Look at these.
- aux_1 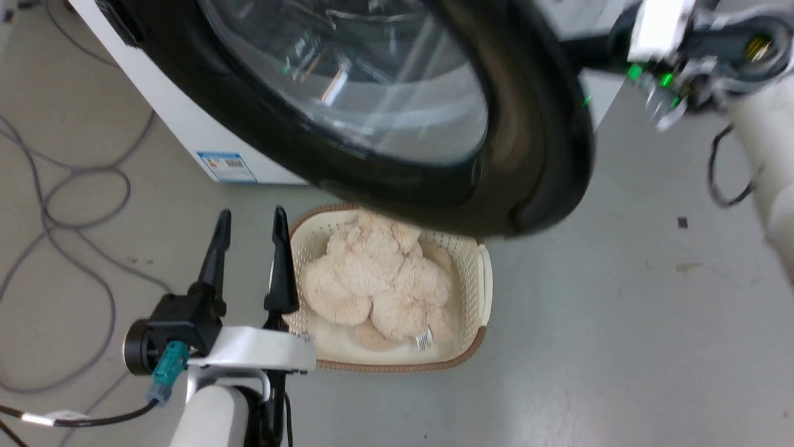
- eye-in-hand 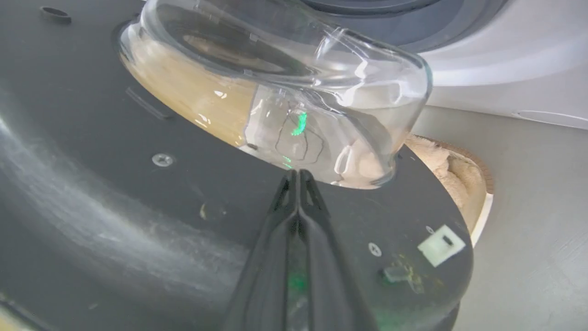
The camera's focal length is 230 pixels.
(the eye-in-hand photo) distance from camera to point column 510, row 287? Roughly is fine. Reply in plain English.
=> It's about 43 centimetres away.
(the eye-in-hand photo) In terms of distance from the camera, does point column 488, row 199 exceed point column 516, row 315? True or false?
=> false
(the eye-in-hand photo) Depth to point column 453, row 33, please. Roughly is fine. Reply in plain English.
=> Maybe 22 centimetres.
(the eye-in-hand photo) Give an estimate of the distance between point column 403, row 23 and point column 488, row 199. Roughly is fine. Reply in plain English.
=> They're about 30 centimetres apart.
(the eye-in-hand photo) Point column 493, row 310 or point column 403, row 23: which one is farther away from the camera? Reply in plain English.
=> Point column 493, row 310, I'd say.
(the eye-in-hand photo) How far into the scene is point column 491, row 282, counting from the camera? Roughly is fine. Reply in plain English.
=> Depth: 45 centimetres.
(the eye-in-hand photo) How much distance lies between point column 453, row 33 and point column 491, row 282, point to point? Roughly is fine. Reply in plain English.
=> ~51 centimetres
